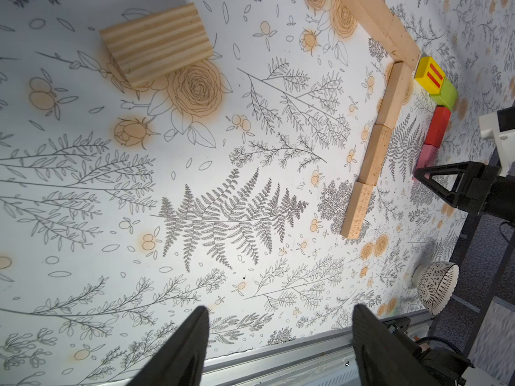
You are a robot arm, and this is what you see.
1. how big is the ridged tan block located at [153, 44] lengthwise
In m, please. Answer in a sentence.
The true length of the ridged tan block located at [153, 44], not its pixel size, is 0.060 meters.
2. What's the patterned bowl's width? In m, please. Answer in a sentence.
Side to side, the width of the patterned bowl is about 0.099 meters.
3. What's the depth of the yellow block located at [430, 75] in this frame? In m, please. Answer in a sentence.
In camera coordinates, the yellow block located at [430, 75] has a depth of 0.310 meters.
